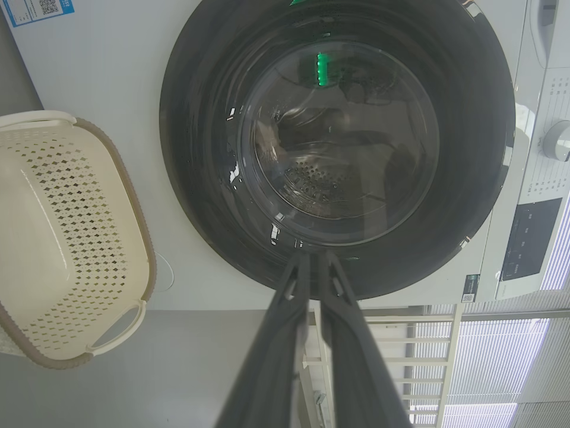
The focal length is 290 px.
nearest to cam (point (196, 355)|point (118, 95)): Point (118, 95).
point (386, 235) camera depth: 46cm.
point (15, 204) distance from lens: 47cm.
depth to point (196, 374): 89cm.
range to point (35, 129): 40cm.
line length point (386, 235) to point (196, 374): 76cm.
point (248, 60) ↔ point (118, 95) distance: 21cm.
